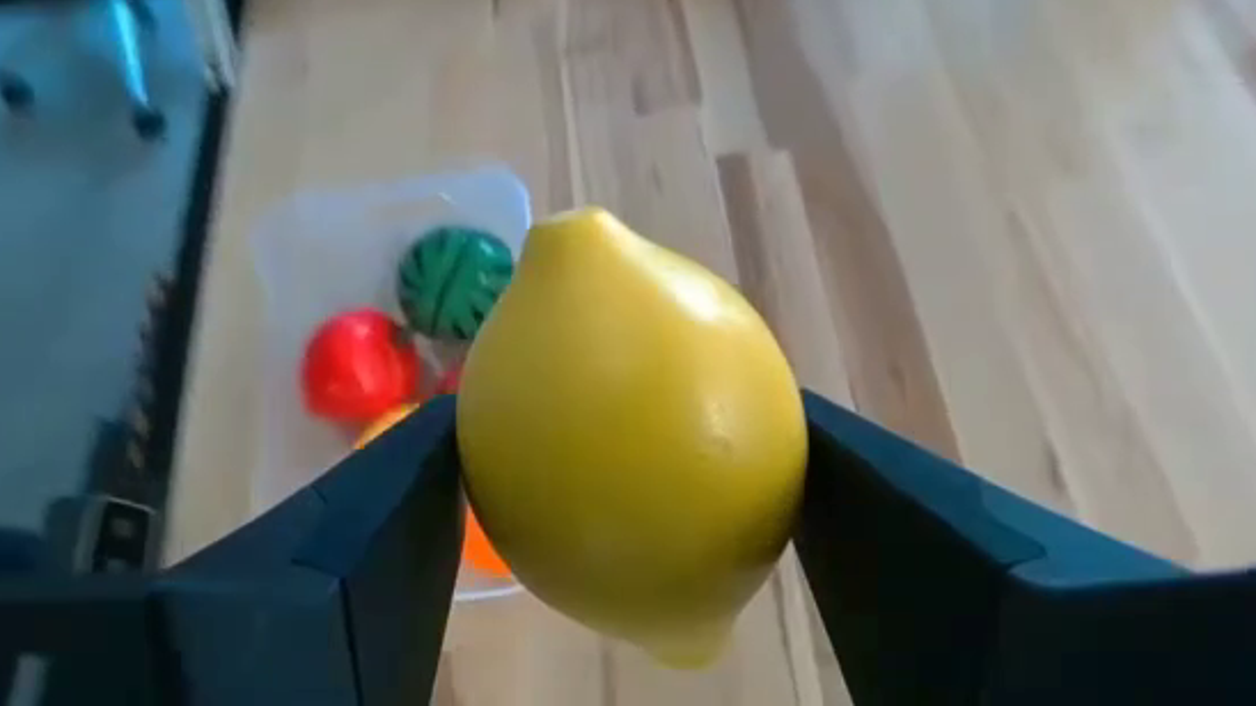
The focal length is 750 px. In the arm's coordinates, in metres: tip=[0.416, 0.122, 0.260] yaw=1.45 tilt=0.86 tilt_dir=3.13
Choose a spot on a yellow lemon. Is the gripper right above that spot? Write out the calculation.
Yellow lemon: pixel (631, 429)
Spot straight below the gripper: (627, 421)
Gap right in the picture ≈ 0.001 m
Gap up in the picture ≈ -0.010 m
Picture right, in the arm's axes = (cos(yaw), sin(yaw)) = (cos(1.45), sin(1.45)) = (0.121, 0.993)
Picture up, in the arm's axes = (-sin(yaw), cos(yaw)) = (-0.993, 0.121)
Move = gap right × picture right + gap up × picture up = 0.001 × (0.121, 0.993) + (-0.010) × (-0.993, 0.121) = (0.010, 0.000) m
Target = tip + move = (0.416, 0.122) + (0.010, 0.000) = (0.426, 0.122) m
Length of the move = √(0.010² + 0.000²) = 0.010 m
Lined up (within 0.02 m)? 0.010 < 0.02, so yes
